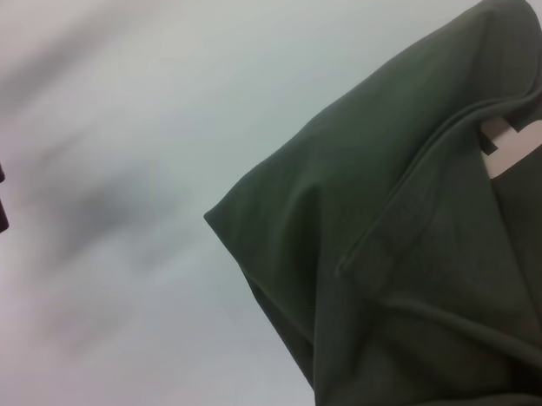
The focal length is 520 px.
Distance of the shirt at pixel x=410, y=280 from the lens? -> 23.7 centimetres
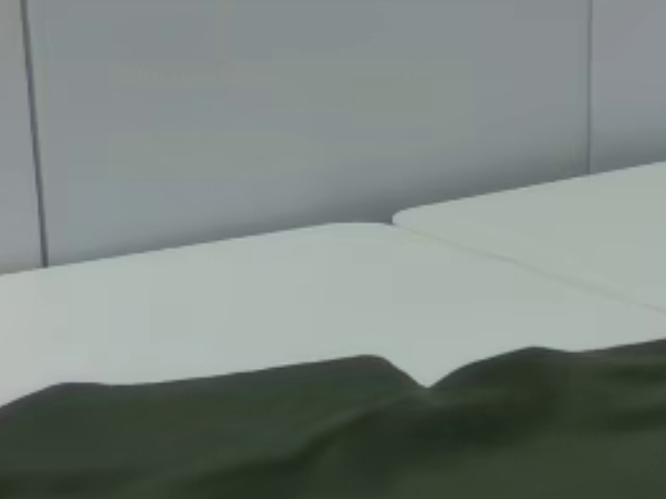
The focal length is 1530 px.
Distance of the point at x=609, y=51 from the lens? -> 102.8 centimetres
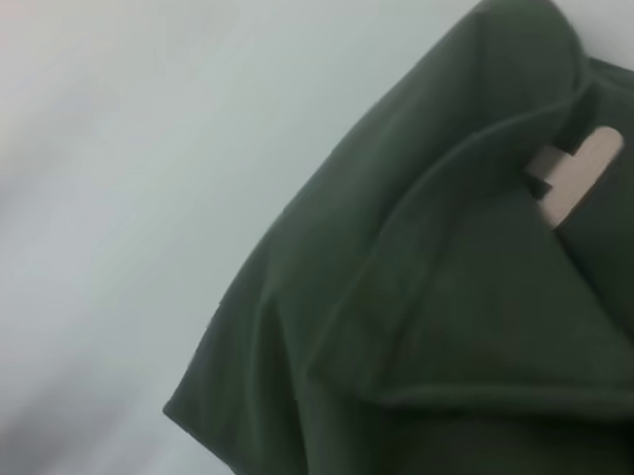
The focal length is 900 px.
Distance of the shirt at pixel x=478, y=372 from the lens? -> 27.2 centimetres
